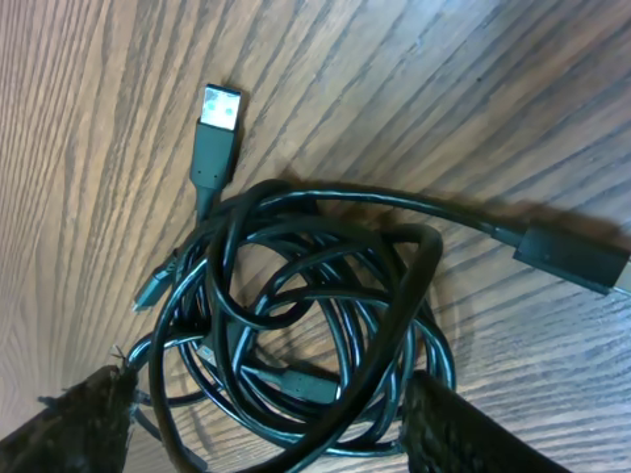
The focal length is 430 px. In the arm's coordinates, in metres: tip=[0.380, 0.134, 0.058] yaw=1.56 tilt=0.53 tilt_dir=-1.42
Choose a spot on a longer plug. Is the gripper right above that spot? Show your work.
Longer plug: at (585, 263)
Where the gripper would land: (354, 277)
Gap right in the picture ≈ 0.056 m
Gap up in the picture ≈ 0.020 m
Picture right, in the arm's axes = (cos(yaw), sin(yaw)) = (cos(1.56), sin(1.56)) = (0.011, 1.000)
Picture up, in the arm's axes = (-sin(yaw), cos(yaw)) = (-1.000, 0.011)
Move = gap right * picture right + gap up * picture up = 0.056 * (0.011, 1.000) + 0.020 * (-1.000, 0.011) = (-0.019, 0.056) m
Goal = tip + move = (0.380, 0.134) + (-0.019, 0.056) = (0.361, 0.190) m
Distance to move = sqrt((-0.019)^2 + 0.056^2) = 0.059 m
Lined up (within 0.02 m)? 0.059 >= 0.02, so no
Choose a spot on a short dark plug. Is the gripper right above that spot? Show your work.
Short dark plug: at (216, 121)
Where the gripper would land: (354, 277)
Gap right in the picture ≈ -0.057 m
Gap up in the picture ≈ 0.038 m
Picture right, in the arm's axes = (cos(yaw), sin(yaw)) = (cos(1.56), sin(1.56)) = (0.011, 1.000)
Picture up, in the arm's axes = (-sin(yaw), cos(yaw)) = (-1.000, 0.011)
Move = gap right * picture right + gap up * picture up = -0.057 * (0.011, 1.000) + 0.038 * (-1.000, 0.011) = (-0.039, -0.057) m
Goal = tip + move = (0.380, 0.134) + (-0.039, -0.057) = (0.341, 0.077) m
Distance to move = sqrt((-0.039)^2 + (-0.057)^2) = 0.069 m
Lined up (within 0.02 m)? 0.069 >= 0.02, so no
